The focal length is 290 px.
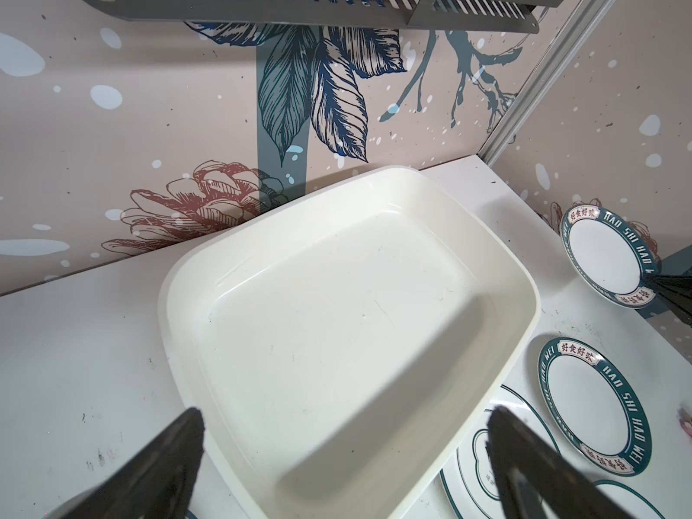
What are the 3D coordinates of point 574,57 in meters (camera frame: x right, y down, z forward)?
(0.478, -0.397, 0.605)

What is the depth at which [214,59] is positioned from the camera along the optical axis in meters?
0.31

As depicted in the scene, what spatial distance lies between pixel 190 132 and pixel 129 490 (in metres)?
0.37

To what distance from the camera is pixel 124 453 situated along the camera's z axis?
0.30 m

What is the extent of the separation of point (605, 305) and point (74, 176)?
34.65 inches

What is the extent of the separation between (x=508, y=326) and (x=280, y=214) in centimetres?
37.0

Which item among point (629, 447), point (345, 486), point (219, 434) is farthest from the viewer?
point (629, 447)

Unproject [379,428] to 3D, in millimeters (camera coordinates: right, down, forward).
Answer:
(41, 194, 364)

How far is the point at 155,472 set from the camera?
0.07 metres

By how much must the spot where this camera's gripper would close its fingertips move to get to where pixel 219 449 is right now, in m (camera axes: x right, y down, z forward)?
(-0.105, 0.100, 0.152)

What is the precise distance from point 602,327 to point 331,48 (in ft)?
2.16

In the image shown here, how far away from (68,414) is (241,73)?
1.276 ft

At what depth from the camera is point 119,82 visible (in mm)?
274

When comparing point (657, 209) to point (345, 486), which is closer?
point (345, 486)

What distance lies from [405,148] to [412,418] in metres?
0.48

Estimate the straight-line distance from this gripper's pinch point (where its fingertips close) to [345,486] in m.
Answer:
0.29

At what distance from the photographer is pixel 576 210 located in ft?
1.71

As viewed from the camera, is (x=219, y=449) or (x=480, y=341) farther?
(x=480, y=341)

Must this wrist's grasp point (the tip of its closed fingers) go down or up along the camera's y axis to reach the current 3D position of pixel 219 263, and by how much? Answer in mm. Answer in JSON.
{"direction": "up", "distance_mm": 45}

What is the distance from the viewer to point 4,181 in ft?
0.92

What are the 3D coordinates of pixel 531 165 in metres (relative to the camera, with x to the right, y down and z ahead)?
(0.473, -0.225, 0.743)

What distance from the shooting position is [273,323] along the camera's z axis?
39.2 centimetres

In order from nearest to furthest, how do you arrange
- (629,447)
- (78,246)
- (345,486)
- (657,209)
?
(345,486), (78,246), (629,447), (657,209)

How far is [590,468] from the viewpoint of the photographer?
1.350 ft

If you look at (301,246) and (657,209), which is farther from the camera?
(657,209)

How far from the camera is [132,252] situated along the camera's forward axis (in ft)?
1.36

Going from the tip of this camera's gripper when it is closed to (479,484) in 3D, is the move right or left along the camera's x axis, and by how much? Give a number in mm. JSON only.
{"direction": "right", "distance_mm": 164}
